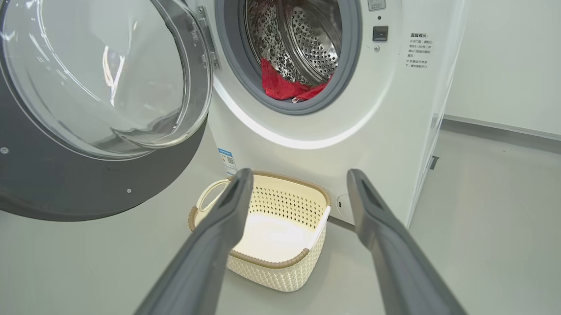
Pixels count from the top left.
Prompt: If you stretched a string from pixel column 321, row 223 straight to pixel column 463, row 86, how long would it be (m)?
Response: 0.737

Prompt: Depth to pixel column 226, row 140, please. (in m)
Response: 0.729

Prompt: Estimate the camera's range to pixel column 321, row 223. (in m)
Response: 0.458

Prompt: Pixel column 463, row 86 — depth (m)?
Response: 0.802

